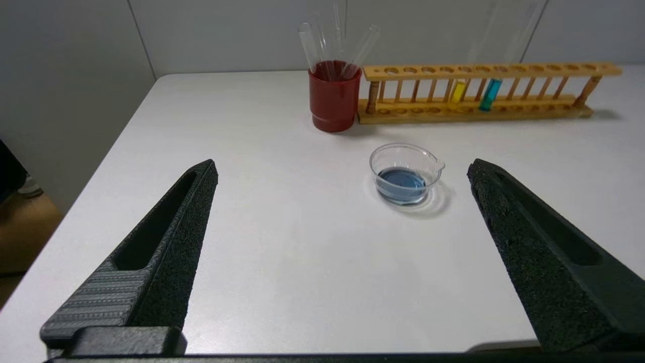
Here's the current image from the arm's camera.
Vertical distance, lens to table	29.8 cm
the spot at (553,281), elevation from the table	22.6 cm
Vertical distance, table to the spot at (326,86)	6.8 cm
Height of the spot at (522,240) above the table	22.3 cm
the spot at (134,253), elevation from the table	22.9 cm
